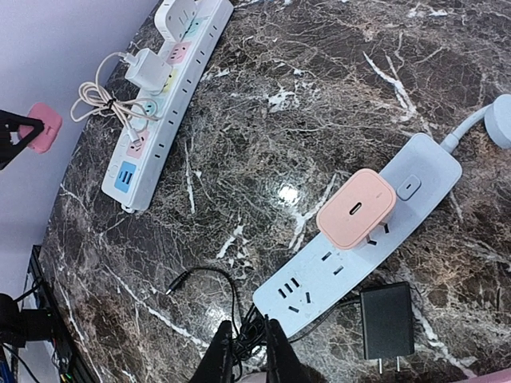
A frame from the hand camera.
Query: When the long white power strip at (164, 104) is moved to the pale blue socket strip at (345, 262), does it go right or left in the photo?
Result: right
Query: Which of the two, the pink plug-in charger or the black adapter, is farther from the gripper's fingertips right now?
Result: black adapter
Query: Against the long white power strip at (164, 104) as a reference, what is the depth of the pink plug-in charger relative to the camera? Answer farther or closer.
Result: closer
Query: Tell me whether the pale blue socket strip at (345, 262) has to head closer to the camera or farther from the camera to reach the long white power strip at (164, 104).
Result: farther
